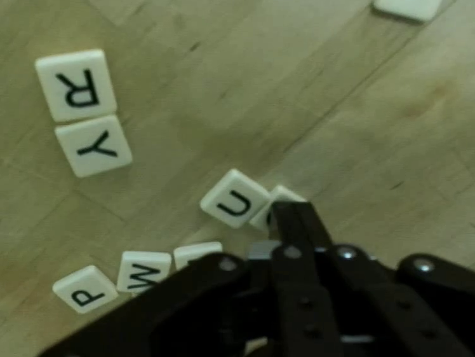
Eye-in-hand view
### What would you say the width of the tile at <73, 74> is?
approximately 1.9 cm

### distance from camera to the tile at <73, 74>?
approximately 12.8 cm

